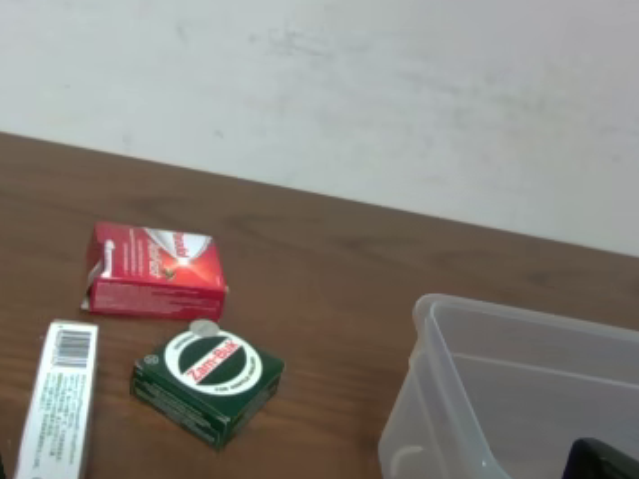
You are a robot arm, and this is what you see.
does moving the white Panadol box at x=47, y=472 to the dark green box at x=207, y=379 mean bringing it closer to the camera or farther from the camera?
farther
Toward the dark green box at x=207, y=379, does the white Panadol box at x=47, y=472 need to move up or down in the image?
up
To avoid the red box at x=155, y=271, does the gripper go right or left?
right
